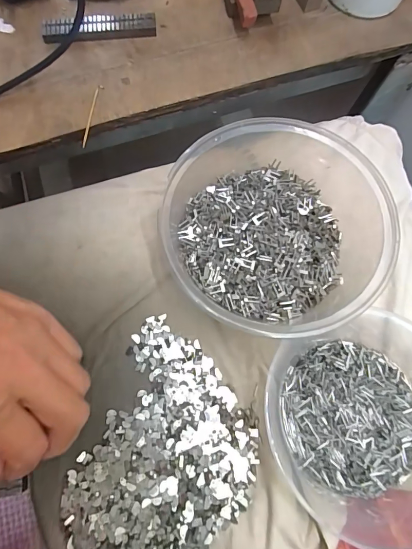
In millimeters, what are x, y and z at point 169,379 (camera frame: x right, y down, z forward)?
(-25, 69, 265)

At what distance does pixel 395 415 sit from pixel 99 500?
190 millimetres

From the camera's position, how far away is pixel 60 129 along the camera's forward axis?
28.2 centimetres

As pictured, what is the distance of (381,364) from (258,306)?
0.10 m

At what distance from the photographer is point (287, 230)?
24.8cm

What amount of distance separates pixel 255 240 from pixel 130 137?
18.5 centimetres

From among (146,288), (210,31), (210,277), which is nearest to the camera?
(210,277)

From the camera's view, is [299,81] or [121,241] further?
[299,81]

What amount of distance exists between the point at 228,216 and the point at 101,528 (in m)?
0.20

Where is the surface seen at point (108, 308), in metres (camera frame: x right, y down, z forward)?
(-0.071, 0.023, 0.275)

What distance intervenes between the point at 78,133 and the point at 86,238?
85mm

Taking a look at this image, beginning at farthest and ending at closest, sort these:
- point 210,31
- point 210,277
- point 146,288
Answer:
point 210,31
point 146,288
point 210,277

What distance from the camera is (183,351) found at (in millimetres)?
271

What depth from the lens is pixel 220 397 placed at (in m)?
0.26

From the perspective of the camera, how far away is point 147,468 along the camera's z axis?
0.821ft

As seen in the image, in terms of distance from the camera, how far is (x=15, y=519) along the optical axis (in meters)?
0.24

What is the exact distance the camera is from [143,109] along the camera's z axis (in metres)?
0.29

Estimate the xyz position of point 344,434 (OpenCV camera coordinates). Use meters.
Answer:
(0.085, 0.097, 0.253)

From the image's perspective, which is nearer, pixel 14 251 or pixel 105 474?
pixel 105 474

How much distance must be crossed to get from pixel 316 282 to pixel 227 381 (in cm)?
9.1

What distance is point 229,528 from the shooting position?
0.812 feet

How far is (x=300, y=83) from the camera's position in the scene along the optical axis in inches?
12.91

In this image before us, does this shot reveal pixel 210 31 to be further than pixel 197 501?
Yes
